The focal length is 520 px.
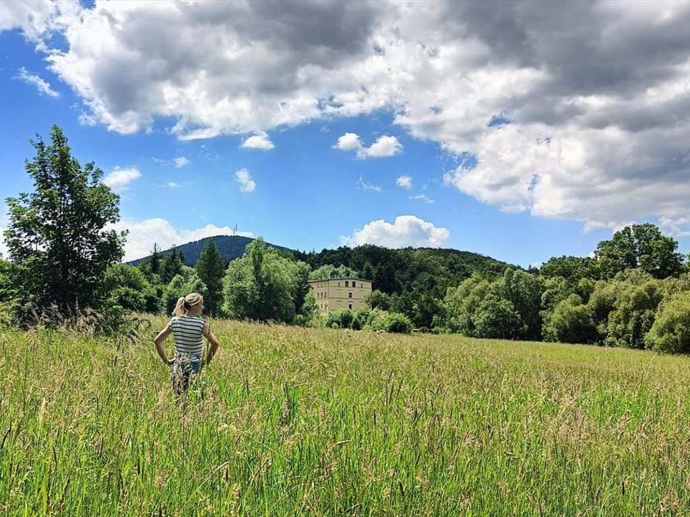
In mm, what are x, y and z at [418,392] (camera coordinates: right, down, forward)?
(853, 1607, 6279)

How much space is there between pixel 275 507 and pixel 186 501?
2.02ft

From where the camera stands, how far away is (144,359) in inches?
331

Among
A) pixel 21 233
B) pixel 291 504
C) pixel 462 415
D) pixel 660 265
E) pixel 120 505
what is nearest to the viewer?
pixel 120 505

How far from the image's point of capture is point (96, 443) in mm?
3404

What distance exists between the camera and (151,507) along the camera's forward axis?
2.84 meters

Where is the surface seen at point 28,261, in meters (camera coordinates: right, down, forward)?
(-7.30, 0.07, 11.52)

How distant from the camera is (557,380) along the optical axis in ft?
30.1

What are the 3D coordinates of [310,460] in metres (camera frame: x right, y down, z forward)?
(-0.29, 1.64, 4.20)

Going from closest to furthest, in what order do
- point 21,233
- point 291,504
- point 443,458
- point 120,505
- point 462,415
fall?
point 120,505, point 291,504, point 443,458, point 462,415, point 21,233

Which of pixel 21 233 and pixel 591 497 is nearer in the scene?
pixel 591 497

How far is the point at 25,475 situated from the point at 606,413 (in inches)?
278

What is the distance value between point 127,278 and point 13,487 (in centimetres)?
1046

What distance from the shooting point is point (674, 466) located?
4.65 meters

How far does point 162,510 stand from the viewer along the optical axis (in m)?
2.92

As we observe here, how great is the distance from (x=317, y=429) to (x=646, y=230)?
78734mm

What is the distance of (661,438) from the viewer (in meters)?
4.65

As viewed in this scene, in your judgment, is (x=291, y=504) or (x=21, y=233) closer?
(x=291, y=504)

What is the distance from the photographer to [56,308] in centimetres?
1109

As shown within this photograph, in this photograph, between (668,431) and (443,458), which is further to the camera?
(668,431)

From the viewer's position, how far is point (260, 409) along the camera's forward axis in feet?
15.2

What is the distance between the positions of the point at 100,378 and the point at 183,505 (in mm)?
3179

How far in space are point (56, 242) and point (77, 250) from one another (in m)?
0.49
